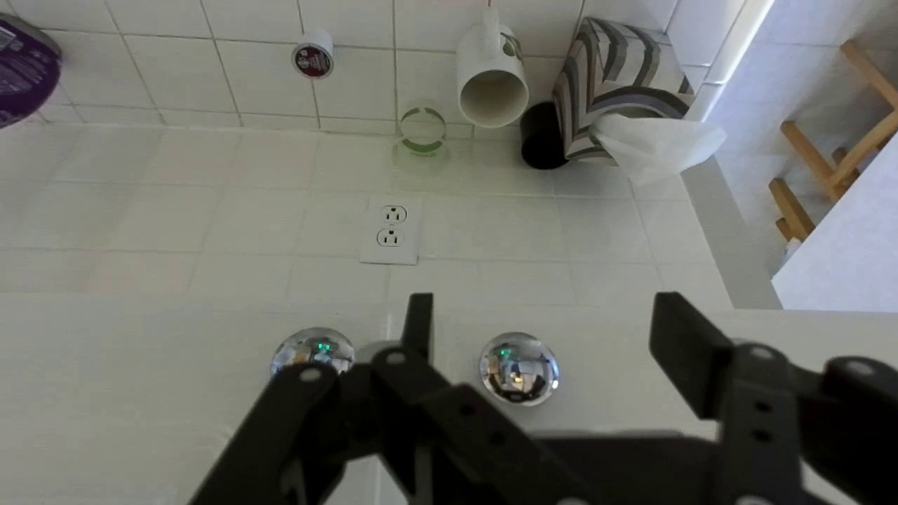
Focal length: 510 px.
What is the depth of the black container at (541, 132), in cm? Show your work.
Real size ~ 8.8 cm
Edge pixels: (532, 106), (547, 169)
Size in the image = sqrt((547 - 532)**2 + (169 - 106)**2) = 65 px
Depth = focal length * real size / size in the image = 510 * 8.8 / 65 = 69.0 cm
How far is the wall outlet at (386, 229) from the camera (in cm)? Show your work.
Real size ~ 7.2 cm
Edge pixels: (362, 228), (419, 232)
Size in the image = sqrt((419 - 362)**2 + (232 - 228)**2) = 57 px
Depth = focal length * real size / size in the image = 510 * 7.2 / 57 = 64.4 cm
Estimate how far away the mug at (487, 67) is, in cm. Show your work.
Real size ~ 7.3 cm
Edge pixels: (457, 73), (521, 61)
Size in the image = sqrt((521 - 457)**2 + (73 - 61)**2) = 65 px
Depth = focal length * real size / size in the image = 510 * 7.3 / 65 = 57.3 cm
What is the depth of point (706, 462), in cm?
8.8
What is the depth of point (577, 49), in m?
0.627
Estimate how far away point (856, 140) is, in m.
1.978
